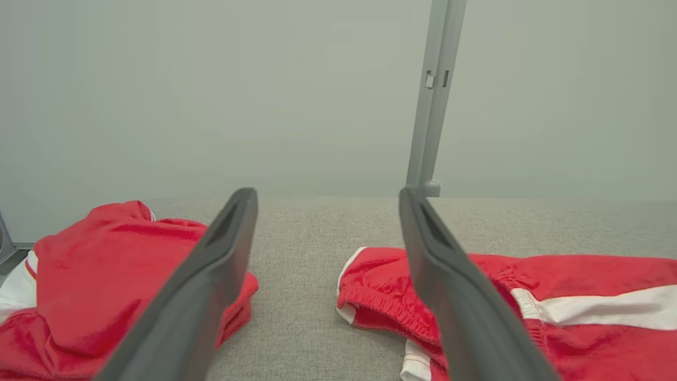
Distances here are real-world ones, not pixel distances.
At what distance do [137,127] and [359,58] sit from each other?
1.573 feet

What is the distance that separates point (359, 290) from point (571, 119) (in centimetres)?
77.7

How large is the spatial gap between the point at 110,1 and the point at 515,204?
30.11 inches

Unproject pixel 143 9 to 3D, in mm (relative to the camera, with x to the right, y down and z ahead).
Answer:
(-359, -333, 623)

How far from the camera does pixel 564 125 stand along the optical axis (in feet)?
2.72

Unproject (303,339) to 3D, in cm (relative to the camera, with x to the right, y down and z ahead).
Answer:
(-2.7, 11.7, 28.2)

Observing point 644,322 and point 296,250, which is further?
point 296,250

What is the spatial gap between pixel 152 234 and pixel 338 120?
50.4cm

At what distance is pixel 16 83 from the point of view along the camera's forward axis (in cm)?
65.1

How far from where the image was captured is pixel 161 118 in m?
0.72

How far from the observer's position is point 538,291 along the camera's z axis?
0.27 meters

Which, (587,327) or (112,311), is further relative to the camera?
(587,327)

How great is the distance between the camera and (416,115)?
774 mm

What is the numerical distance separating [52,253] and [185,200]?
0.645ft

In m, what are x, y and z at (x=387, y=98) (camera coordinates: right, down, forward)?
(0.102, -0.193, 0.750)

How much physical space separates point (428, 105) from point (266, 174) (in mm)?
385

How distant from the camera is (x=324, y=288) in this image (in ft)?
1.09

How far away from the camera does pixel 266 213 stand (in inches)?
17.78

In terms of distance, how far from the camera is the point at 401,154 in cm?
81.1

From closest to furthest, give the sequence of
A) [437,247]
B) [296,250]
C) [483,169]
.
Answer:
[437,247] → [296,250] → [483,169]

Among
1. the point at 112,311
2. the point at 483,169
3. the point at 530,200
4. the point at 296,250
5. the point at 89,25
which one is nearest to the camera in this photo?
the point at 112,311

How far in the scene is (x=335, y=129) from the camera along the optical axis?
30.20 inches

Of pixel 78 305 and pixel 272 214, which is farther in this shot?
pixel 272 214
